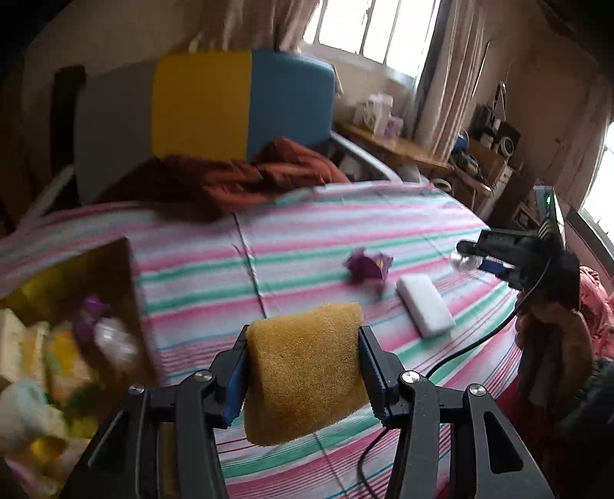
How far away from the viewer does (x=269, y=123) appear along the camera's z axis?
2.610 feet

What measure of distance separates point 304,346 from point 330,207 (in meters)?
0.379

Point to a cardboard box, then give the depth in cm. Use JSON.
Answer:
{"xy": [123, 276], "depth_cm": 23.8}

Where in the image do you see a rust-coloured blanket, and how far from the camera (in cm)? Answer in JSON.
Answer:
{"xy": [246, 173], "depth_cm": 38.4}

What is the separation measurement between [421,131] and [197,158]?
153.7cm

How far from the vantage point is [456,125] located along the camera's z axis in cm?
116.7

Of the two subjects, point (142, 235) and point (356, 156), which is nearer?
point (142, 235)

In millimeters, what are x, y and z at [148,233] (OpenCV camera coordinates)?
(-241, -55, 302)

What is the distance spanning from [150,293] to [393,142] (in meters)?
1.249

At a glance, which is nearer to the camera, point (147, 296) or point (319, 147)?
point (147, 296)

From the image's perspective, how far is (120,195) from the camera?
42.8 centimetres

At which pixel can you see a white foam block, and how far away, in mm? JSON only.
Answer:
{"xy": [424, 305], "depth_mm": 283}

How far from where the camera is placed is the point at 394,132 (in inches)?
46.28

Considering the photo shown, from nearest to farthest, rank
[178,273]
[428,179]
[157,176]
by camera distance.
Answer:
[178,273] → [157,176] → [428,179]

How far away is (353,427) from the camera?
17.7 centimetres

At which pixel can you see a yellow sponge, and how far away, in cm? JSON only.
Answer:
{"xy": [303, 369], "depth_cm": 9.5}

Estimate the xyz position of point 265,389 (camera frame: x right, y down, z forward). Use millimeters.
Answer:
(-16, 48, 86)

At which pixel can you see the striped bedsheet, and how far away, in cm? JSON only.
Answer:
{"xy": [307, 238], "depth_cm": 36.2}

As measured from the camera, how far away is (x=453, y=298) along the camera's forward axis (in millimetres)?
333

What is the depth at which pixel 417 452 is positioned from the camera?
4.1 centimetres

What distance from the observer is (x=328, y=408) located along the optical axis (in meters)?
0.094

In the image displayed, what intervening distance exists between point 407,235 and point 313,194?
20.4 cm

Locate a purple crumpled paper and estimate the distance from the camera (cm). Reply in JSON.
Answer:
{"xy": [367, 267], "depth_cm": 31.2}
